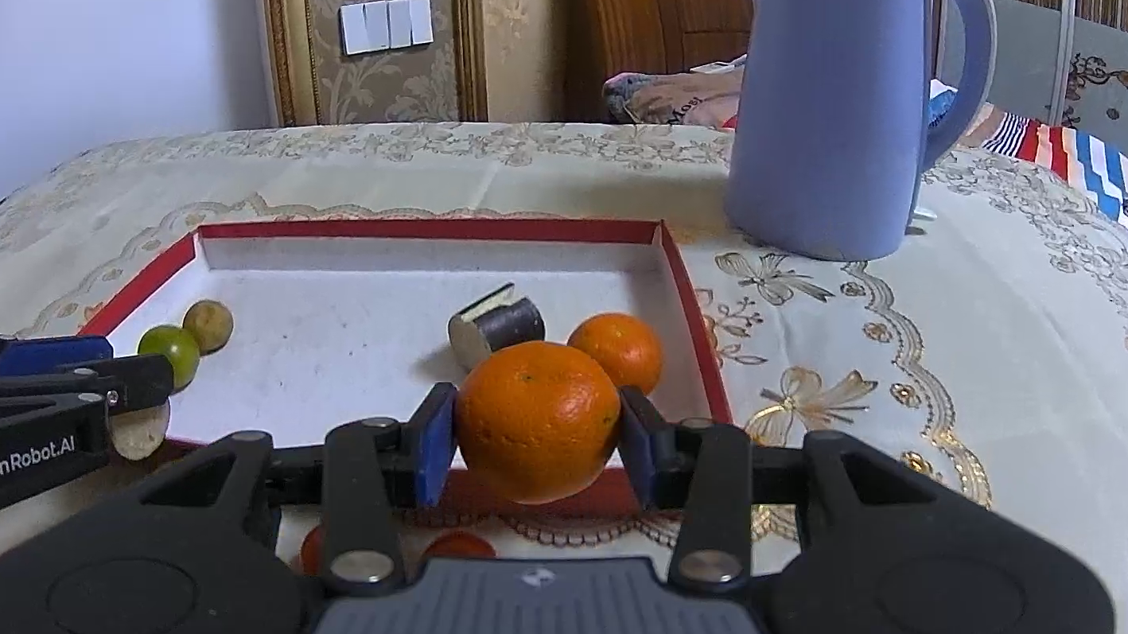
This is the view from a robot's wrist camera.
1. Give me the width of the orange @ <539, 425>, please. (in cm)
Roughly 3.5 centimeters.
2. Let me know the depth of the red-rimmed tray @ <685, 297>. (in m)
It's about 0.296 meters away.
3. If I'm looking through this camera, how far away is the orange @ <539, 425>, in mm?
I'd estimate 120 millimeters.
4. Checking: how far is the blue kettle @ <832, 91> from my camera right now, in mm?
Its depth is about 347 millimeters.
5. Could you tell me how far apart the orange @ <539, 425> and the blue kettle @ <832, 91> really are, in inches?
They're about 13.0 inches apart.
